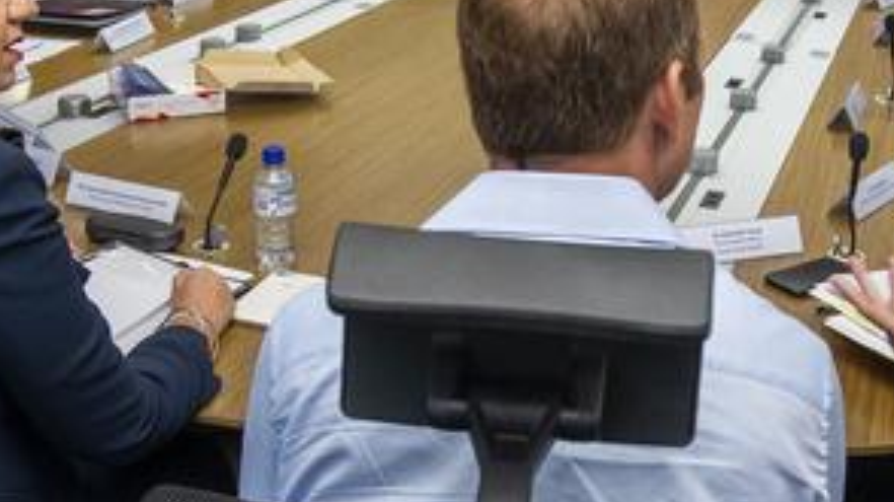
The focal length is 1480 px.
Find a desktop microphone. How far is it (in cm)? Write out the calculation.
Location: (828, 263)
Edges: (798, 293), (865, 135)
Apparent span = sqrt((865 - 798)^2 + (293 - 135)^2) = 172 px
Real span ≈ 24.2 cm
Depth = focal length * real span / apparent span = 1480 * 24.2 / 172 = 208.2 cm
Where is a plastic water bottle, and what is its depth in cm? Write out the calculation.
Location: (275, 211)
Edges: (275, 144), (275, 269)
Apparent span = 269 - 144 = 125 px
Real span ≈ 18.8 cm
Depth = focal length * real span / apparent span = 1480 * 18.8 / 125 = 222.6 cm
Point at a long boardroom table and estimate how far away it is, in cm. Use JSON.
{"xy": [439, 153], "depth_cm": 256.0}
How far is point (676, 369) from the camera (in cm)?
110.9
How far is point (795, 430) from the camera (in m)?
1.31
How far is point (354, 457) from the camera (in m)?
1.32
